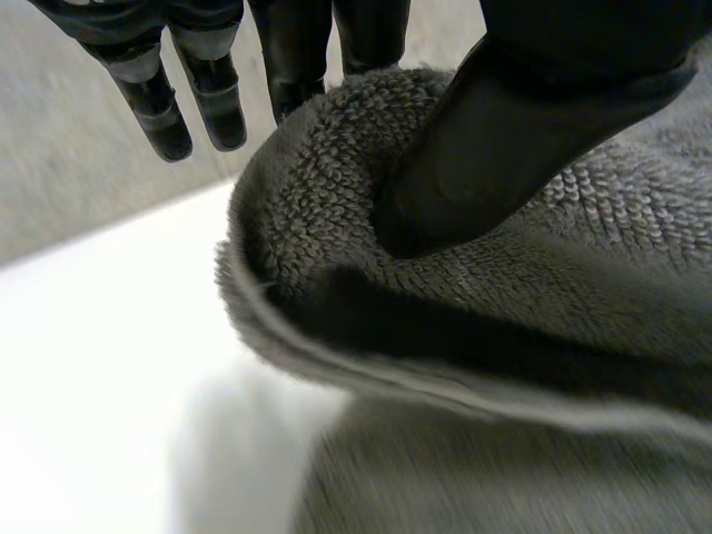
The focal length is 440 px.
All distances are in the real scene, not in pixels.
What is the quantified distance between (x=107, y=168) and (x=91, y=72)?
12.0 centimetres

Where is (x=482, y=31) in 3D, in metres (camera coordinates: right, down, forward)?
(0.251, -0.481, 0.870)

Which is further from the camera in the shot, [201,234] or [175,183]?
[175,183]

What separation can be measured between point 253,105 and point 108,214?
266 mm

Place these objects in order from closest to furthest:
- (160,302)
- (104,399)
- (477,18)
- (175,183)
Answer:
1. (104,399)
2. (160,302)
3. (175,183)
4. (477,18)

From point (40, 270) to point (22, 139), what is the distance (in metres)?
0.17

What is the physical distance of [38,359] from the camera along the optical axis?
35.6cm

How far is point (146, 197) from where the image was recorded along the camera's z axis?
0.63 meters

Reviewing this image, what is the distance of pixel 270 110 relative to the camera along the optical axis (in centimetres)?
68.8

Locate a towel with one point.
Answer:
(501, 300)

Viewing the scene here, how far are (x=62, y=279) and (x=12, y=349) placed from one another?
126 mm

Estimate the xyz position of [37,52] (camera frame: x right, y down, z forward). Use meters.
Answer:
(-0.382, -0.261, 0.517)

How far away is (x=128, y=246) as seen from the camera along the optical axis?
1.749 ft

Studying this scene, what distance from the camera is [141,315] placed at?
15.21 inches

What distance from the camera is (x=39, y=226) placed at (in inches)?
22.49

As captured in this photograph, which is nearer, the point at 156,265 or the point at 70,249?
the point at 156,265

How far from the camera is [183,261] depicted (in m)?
0.46

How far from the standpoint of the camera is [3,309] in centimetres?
44.9
